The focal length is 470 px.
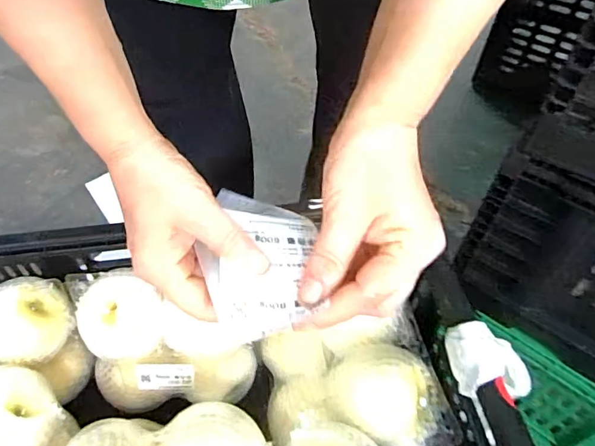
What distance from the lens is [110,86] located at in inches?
10.00

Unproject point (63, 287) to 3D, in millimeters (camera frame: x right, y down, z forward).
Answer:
(-245, 68, 467)

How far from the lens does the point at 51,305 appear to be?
47.7cm

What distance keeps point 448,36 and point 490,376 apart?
266 mm

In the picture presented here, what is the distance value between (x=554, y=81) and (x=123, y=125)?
0.30 meters

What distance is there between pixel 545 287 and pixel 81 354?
49.3cm

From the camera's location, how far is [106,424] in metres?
0.41

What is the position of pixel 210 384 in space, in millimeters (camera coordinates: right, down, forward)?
(-97, 172, 515)

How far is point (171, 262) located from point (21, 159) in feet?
2.95

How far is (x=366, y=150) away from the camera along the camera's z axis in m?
0.26

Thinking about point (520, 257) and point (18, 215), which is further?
point (18, 215)

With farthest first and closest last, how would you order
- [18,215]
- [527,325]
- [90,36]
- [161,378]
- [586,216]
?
[18,215] → [527,325] → [161,378] → [586,216] → [90,36]

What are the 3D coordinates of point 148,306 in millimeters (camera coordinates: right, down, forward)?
(-157, 87, 484)

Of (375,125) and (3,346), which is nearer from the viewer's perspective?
(375,125)

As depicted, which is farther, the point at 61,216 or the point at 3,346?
the point at 61,216

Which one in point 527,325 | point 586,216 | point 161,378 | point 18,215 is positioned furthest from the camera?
point 18,215

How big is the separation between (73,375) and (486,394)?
418mm

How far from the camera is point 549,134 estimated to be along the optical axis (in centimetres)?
39.4

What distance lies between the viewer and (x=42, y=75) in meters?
0.25

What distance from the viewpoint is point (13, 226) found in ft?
2.89

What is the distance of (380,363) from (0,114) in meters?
1.07

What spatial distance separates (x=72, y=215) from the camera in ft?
3.01

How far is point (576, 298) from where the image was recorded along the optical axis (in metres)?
0.50
